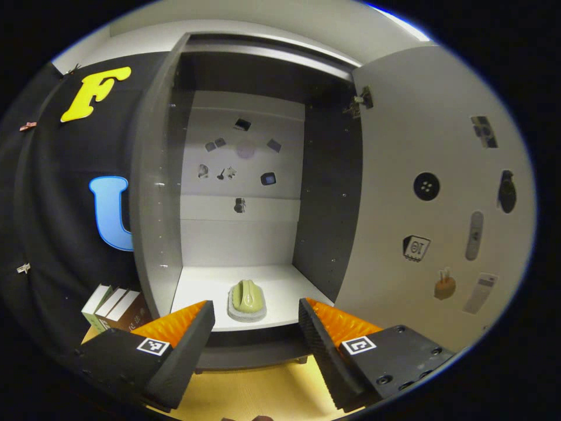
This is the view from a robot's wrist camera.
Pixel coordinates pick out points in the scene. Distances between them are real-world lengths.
Question: Can you measure point 117,124 to point 297,156? A rough figure will do. Tell me briefly.
Answer: Point 117,124 and point 297,156 sit about 69 cm from each other.

Question: Can you tell how far point 341,195 is from the camera? A rough figure will do. Tell me briefly.
Answer: The camera sees point 341,195 at a depth of 40 cm.

Question: distance from camera to point 107,204? A rough figure will do. Tell me briefly.
Answer: The distance from the camera to point 107,204 is 45 cm.

Question: Give the depth of point 117,124 relative to the camera. A rough figure will do. Tell me briefly.
Answer: In camera coordinates, point 117,124 has a depth of 41 cm.

